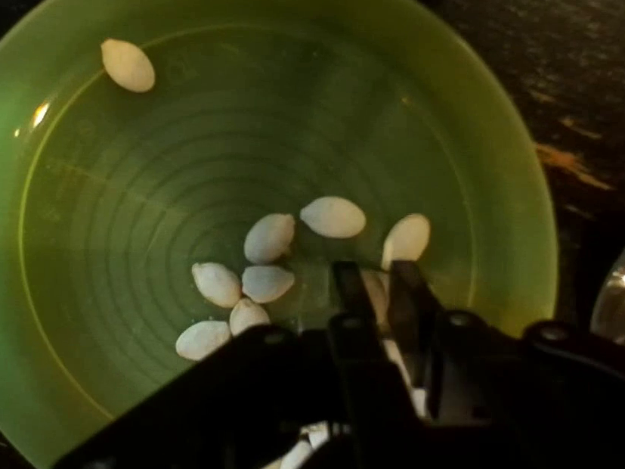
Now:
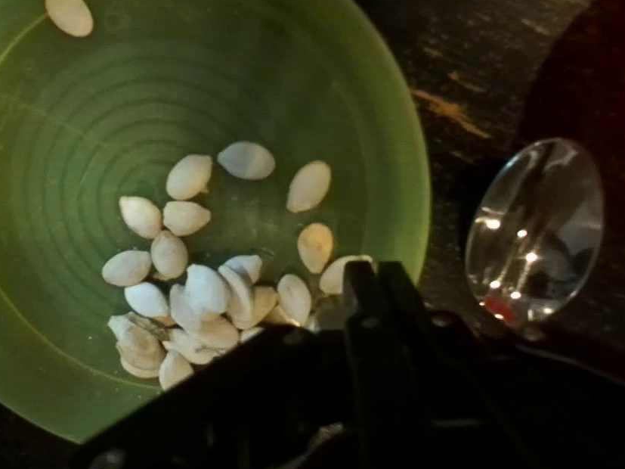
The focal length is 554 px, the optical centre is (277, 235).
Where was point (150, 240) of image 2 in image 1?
[227, 309]
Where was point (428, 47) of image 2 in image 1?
[536, 91]
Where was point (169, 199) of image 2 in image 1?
[248, 263]
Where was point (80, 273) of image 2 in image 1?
[151, 348]
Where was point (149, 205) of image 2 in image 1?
[225, 271]
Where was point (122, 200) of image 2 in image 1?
[195, 267]
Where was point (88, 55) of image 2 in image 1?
[151, 112]
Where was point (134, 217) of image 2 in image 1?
[208, 285]
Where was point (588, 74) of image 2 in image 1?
out of view
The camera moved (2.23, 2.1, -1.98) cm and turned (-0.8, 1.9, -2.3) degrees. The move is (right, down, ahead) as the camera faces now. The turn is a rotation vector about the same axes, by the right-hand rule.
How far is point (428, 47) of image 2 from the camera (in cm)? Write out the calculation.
Match in image 1: (536, 91)
Lens distortion: small
Without the rotation = (536, 91) rotated by (0.8, -1.9, 2.3) degrees = (520, 95)
Disparity in x = 520 - 428 = 92 px
Pixels from centre = 520 - 277 = 243 px
Depth = (focal length * move right - pixels from centre * move ahead) / disparity = (554 * 2.23 - 243 * (-1.98)) / 92 = (1235.42 - (-481.14)) / 92 = 1716.56 / 92 = 18.7 cm
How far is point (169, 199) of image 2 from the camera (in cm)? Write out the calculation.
Match in image 1: (248, 263)
Lens distortion: small
Without the rotation = (248, 263) rotated by (0.8, -1.9, 2.3) degrees = (229, 254)
Disparity in x = 229 - 169 = 60 px
Pixels from centre = 229 - 277 = -48 px
Depth = (focal length * move right - pixels from centre * move ahead) / disparity = (554 * 2.23 - (-48) * (-1.98)) / 60 = (1235.42 - 95.04) / 60 = 1140.38 / 60 = 19.0 cm
